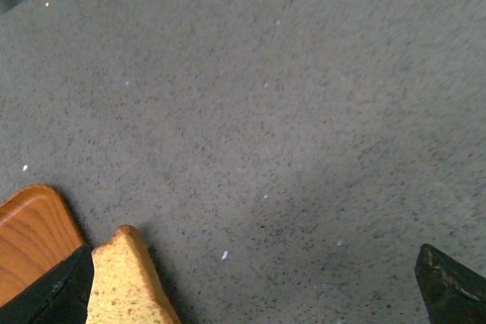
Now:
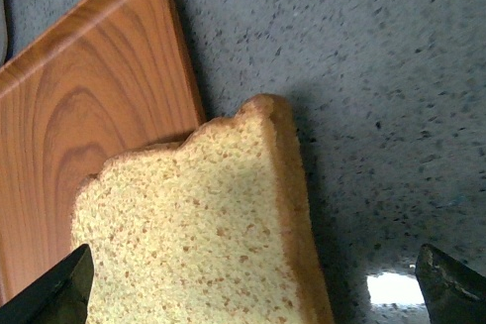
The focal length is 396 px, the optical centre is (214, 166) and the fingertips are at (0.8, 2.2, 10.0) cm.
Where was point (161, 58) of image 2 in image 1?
[57, 232]
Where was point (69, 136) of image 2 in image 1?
out of view
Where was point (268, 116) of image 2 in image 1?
[128, 233]
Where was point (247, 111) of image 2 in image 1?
[117, 234]
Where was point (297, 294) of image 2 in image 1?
[160, 314]
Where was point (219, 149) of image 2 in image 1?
[105, 258]
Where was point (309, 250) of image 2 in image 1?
[162, 294]
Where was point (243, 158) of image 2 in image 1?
[119, 257]
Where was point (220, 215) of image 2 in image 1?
[112, 293]
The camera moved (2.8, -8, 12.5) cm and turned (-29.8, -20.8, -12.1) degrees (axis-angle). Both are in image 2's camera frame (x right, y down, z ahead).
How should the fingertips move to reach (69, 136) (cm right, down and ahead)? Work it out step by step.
Match in image 1: out of view, so can't triangulate
Depth by eye ≈ 23.8 cm
Right of the camera = (x − centre x) × depth ÷ focal length = (69 − 214) × 23.8 ÷ 396 = -8.7 cm
Down from the camera = (y − centre y) × depth ÷ focal length = (136 − 166) × 23.8 ÷ 396 = -1.8 cm
From the fingertips = (right, down, depth) − fingertips = (-8.7, -1.8, 23.8) − (0.8, 2.2, 10.0) = (-9.5, -4.0, 13.8) cm
Between the fingers? no
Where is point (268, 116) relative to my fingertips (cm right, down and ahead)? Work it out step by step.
Match in image 1: (128, 233)
Lens distortion: small
Corrected for the turn = (128, 233) rotated by (29.8, 20.8, 12.1) degrees = (286, 15)
Shift in y = 15 − 116 = -101 px
Pixels from centre = 15 − 166 = -151 px
Depth = (focal length × move down − pixels from centre × move ahead) ÷ shift = (396 × (-8) − (-151) × 12.5) ÷ (-101) = (-3168 − (-1887.5)) ÷ (-101) = -1280.5 ÷ (-101) = 12.7 cm
Right of the camera = (x − centre x) × depth ÷ focal length = (268 − 214) × 12.7 ÷ 396 = 1.7 cm
Down from the camera = (y − centre y) × depth ÷ focal length = (116 − 166) × 12.7 ÷ 396 = -1.6 cm
From the fingertips = (right, down, depth) − fingertips = (1.7, -1.6, 12.7) − (0.8, 2.2, 10.0) = (0.9, -3.8, 2.7) cm
Between the fingers? no
